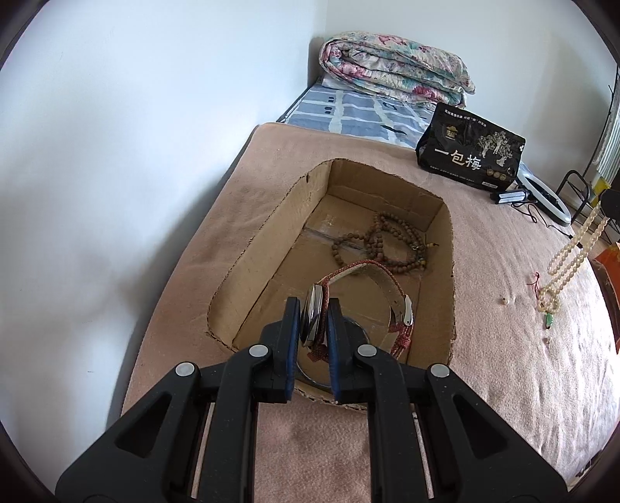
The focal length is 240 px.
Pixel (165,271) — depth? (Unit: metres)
0.25m
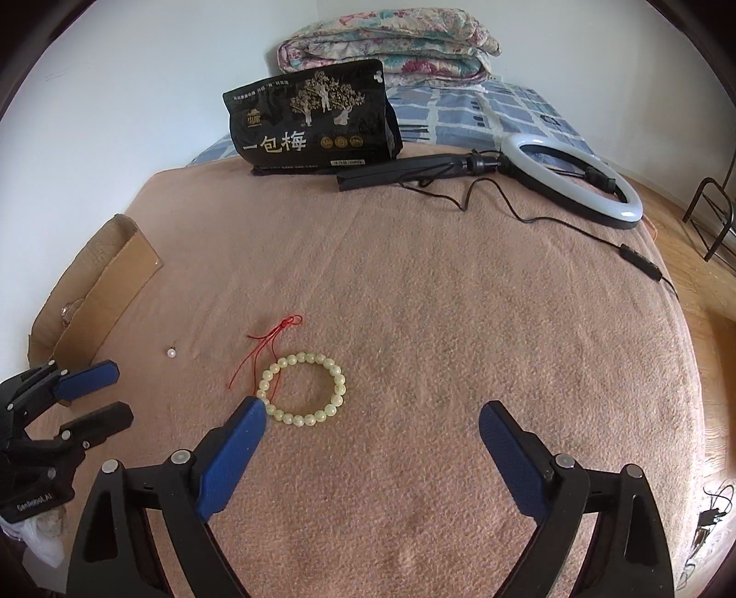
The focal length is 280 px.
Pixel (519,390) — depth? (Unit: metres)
0.17m
